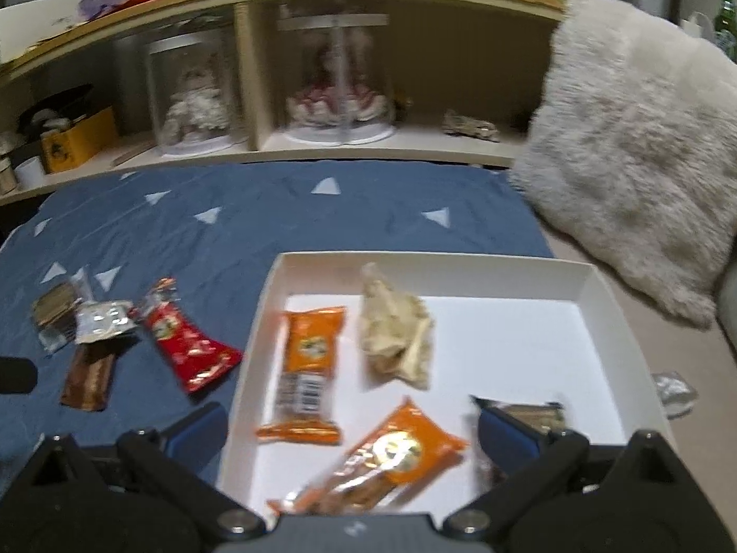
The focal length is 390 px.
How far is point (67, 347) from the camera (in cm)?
32.9
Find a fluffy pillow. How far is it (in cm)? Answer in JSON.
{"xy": [654, 136], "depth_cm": 30.2}
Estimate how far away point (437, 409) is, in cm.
29.6
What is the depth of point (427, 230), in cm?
44.0
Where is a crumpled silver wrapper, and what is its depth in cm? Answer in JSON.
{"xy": [675, 388], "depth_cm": 29.6}
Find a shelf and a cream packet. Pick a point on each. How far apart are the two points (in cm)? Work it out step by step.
Shelf: pixel (301, 150), depth: about 56.5 cm
Cream packet: pixel (394, 338), depth: about 29.8 cm
Gap in the image plane: about 30.0 cm
Depth gap = 56.5 - 29.8 = 26.7 cm
Distance = sqrt(gap in the image plane^2 + depth gap^2) = sqrt(30.0^2 + 26.7^2) = 40.2 cm
